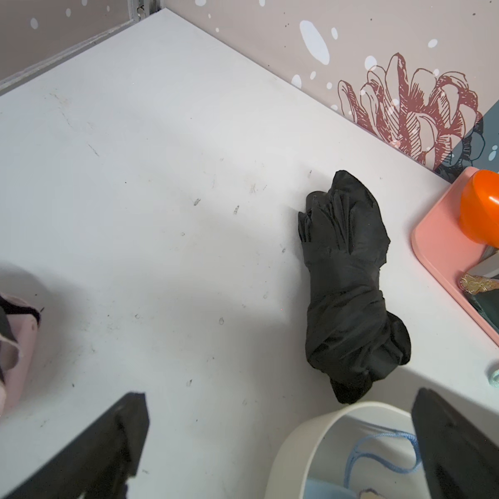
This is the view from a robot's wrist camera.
**How far forward along the gripper's pointing direction does the black umbrella @ <356, 337> sit relative to the gripper's fingertips (millimetres)?**
92 mm

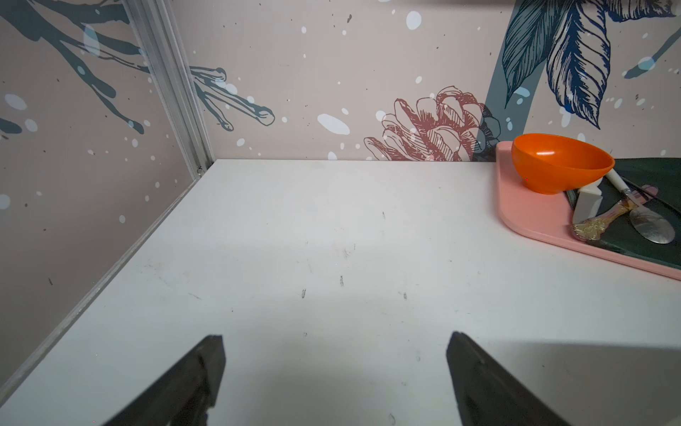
**How far forward along the gripper's pointing direction does the pink tray @ <537, 215> sit relative to the gripper's fingertips (millimetres)?**
216 mm

